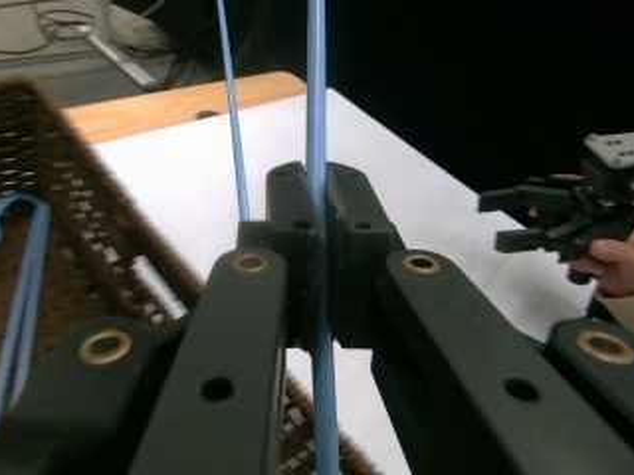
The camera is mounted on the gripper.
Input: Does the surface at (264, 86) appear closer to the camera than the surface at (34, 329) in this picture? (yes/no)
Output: no
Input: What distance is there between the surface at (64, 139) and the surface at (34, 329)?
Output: 13.5 centimetres
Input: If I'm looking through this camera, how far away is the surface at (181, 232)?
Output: 40.5 centimetres
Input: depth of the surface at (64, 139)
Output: 28.4 centimetres
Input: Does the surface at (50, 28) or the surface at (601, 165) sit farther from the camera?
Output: the surface at (50, 28)
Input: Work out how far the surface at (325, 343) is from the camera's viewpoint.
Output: 10.1 centimetres
